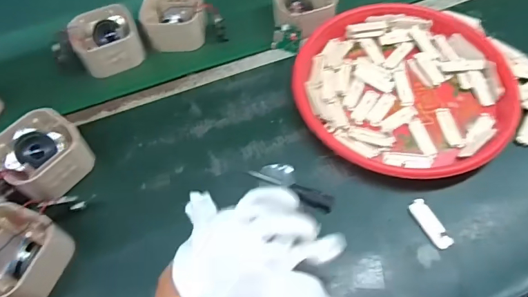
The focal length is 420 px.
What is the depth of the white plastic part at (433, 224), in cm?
47.1
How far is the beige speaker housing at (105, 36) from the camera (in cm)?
63.8
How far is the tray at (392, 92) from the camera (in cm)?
58.3
